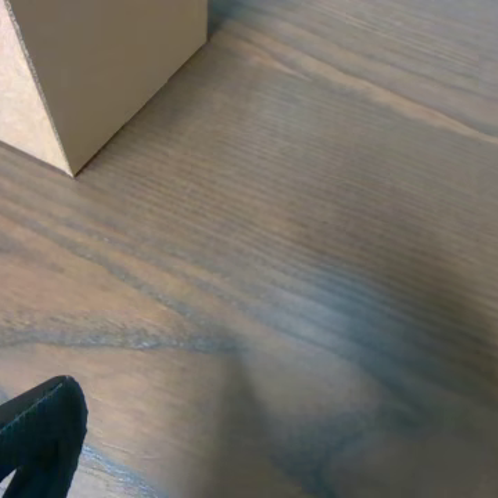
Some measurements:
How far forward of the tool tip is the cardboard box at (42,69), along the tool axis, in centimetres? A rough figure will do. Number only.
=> 11
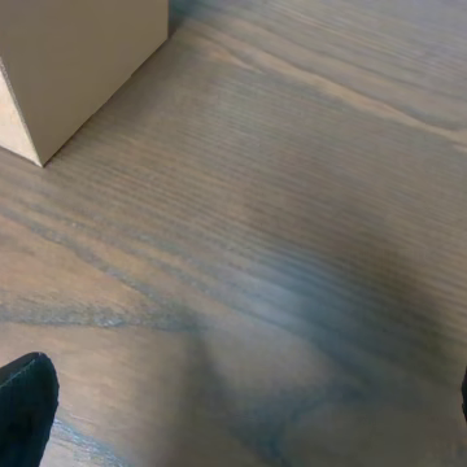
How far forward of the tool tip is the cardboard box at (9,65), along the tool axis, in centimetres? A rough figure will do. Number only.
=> 11
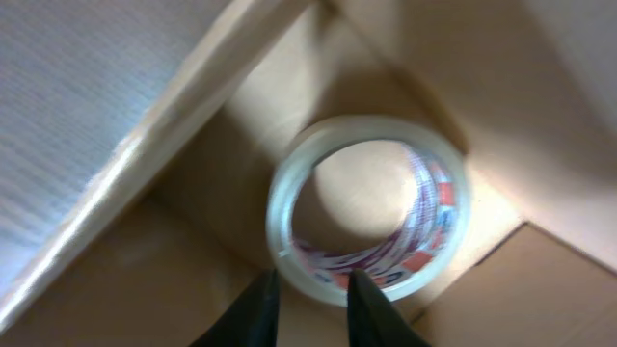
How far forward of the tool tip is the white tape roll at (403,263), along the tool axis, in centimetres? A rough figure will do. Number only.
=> 6
